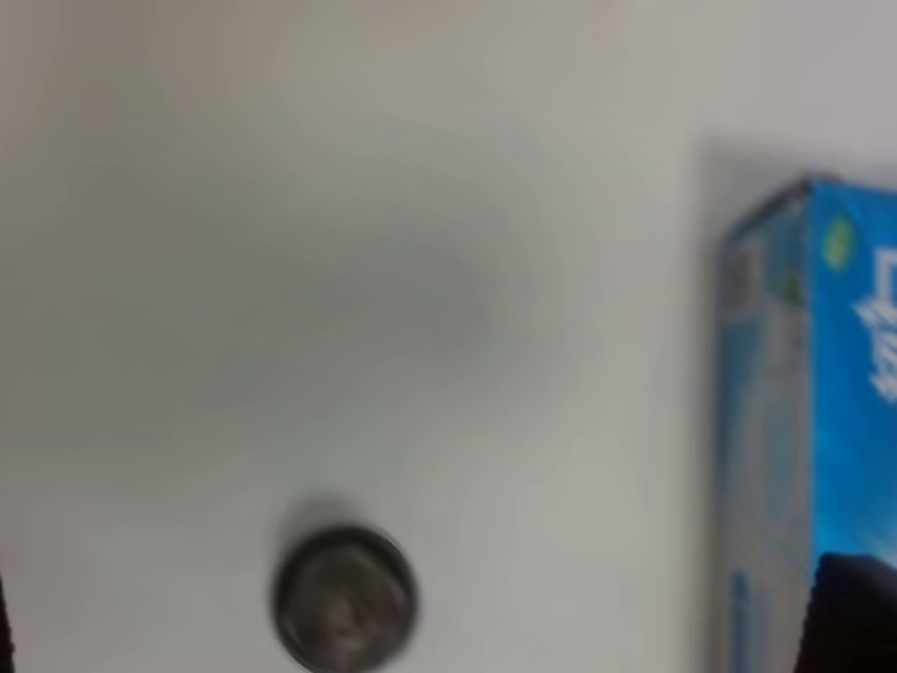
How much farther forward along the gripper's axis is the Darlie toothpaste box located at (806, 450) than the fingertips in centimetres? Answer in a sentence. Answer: The Darlie toothpaste box lies ahead of the gripper tips, along the gripper axis, by 7.5 centimetres.
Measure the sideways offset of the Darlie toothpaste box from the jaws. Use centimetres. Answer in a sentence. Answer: The lateral shift required before the jaws line up with the Darlie toothpaste box is 8.3 centimetres right.
